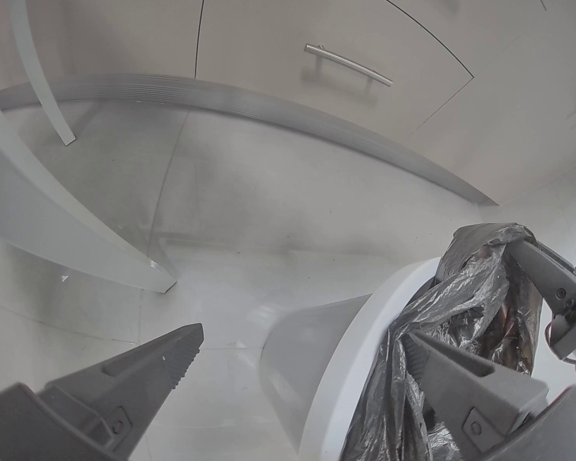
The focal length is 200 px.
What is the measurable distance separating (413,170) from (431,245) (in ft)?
0.867

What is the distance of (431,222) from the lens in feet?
1.798

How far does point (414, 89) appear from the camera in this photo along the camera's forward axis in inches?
11.15

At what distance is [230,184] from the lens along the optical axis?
0.360 m

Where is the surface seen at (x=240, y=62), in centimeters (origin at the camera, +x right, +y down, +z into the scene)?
(-7.6, -26.6, 25.8)

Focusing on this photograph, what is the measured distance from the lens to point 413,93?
0.293 metres

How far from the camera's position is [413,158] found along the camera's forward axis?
0.544m

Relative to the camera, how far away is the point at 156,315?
246 mm

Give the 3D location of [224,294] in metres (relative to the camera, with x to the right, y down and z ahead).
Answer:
(-0.097, 0.096, 0.293)

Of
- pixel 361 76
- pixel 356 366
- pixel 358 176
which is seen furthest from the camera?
pixel 358 176

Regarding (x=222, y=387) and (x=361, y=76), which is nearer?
(x=222, y=387)

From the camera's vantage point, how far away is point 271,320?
0.994ft

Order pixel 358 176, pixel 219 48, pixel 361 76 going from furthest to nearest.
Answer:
pixel 358 176 > pixel 361 76 > pixel 219 48

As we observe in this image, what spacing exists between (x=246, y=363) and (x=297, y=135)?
480mm

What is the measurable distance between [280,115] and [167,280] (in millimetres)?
408

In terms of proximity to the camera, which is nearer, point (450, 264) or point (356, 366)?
point (356, 366)

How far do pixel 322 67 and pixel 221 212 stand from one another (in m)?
0.295

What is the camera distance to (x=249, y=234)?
1.117ft

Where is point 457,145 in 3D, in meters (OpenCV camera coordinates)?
(0.432, -0.218, 0.395)

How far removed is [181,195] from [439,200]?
79.4cm

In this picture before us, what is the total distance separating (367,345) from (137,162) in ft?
1.399

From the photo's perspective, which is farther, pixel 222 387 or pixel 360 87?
pixel 360 87

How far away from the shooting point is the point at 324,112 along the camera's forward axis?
0.357 meters
